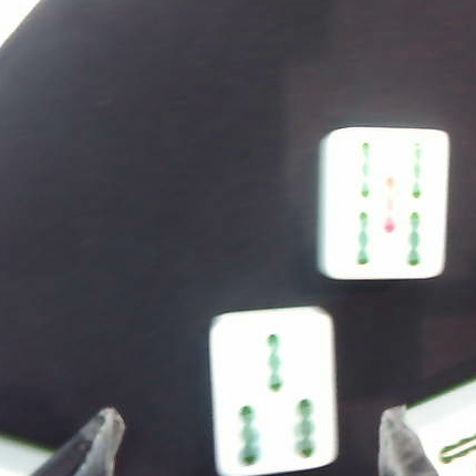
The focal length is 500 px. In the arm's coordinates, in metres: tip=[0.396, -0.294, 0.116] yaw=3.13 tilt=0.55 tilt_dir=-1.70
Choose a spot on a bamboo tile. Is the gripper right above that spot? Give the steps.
Bamboo tile: at (275, 390)
Going straight down, the gripper lands at: (248, 376)
Gap right in the image ≈ 0.007 m
Gap up in the image ≈ -0.004 m
Image right, in the arm's axes = (cos(yaw), sin(yaw)) = (cos(3.13), sin(3.13)) = (-1.000, 0.012)
Image up, in the arm's axes = (-sin(yaw), cos(yaw)) = (-0.012, -1.000)
Move = gap right * image right + gap up * image up = 0.007 * (-1.000, 0.012) + (-0.004) * (-0.012, -1.000) = (-0.007, 0.004) m
Goal = tip + move = (0.396, -0.294) + (-0.007, 0.004) = (0.389, -0.290) m
Distance to move = sqrt((-0.007)^2 + 0.004^2) = 0.008 m
Lined up (within 0.02 m)? 0.008 < 0.02, so yes
